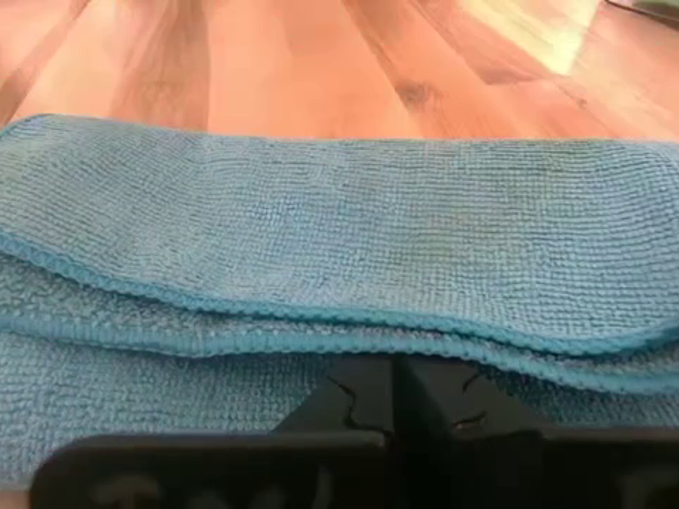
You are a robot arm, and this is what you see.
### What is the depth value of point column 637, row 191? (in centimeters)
10.8 centimeters.

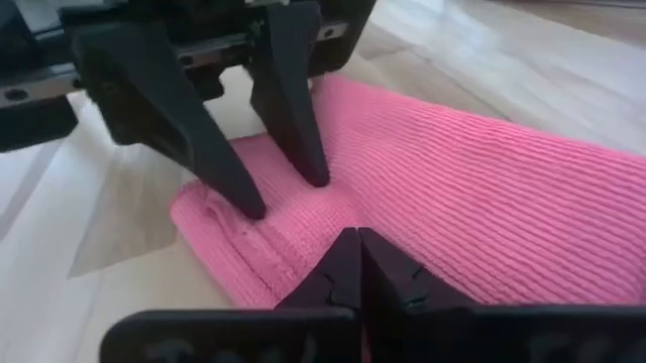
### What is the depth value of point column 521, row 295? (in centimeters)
8.4 centimeters.

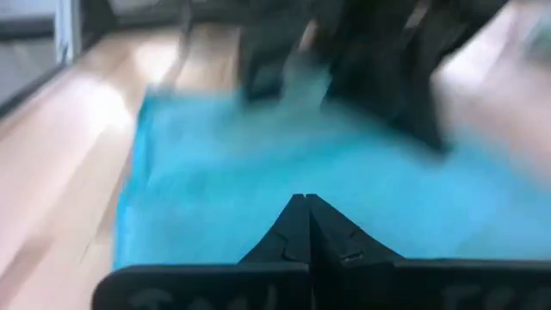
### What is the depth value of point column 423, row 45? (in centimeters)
16.3 centimeters.

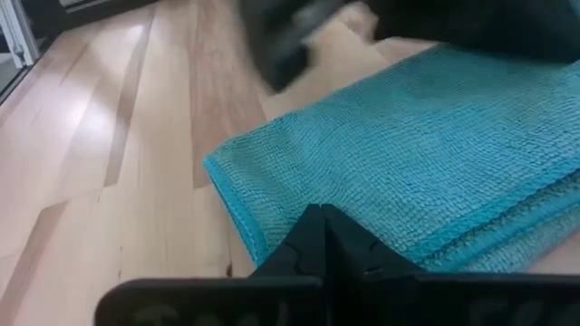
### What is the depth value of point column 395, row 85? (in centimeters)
14.5 centimeters.

